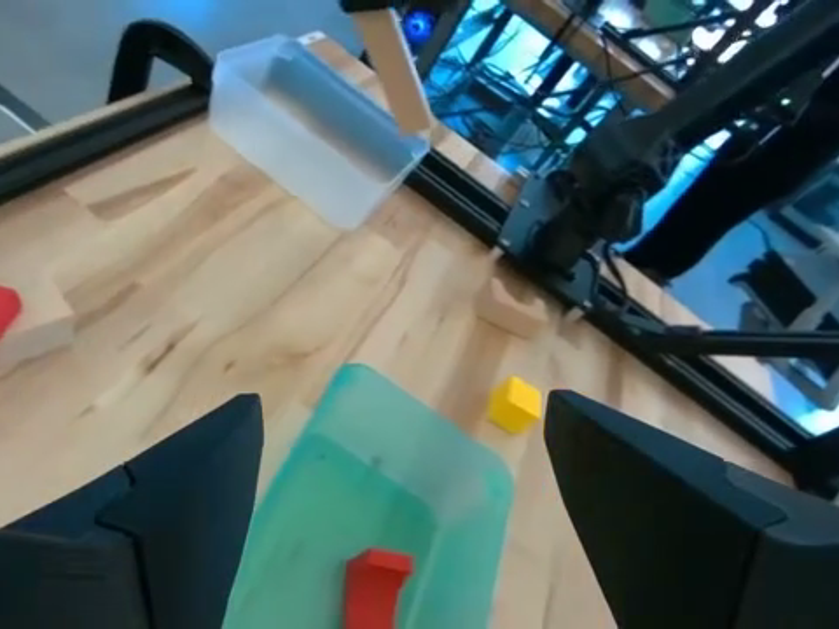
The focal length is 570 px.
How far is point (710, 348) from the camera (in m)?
0.582
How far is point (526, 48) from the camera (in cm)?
306.4
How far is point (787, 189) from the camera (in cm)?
155.4
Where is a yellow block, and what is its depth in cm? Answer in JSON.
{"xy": [514, 399], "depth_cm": 44.3}
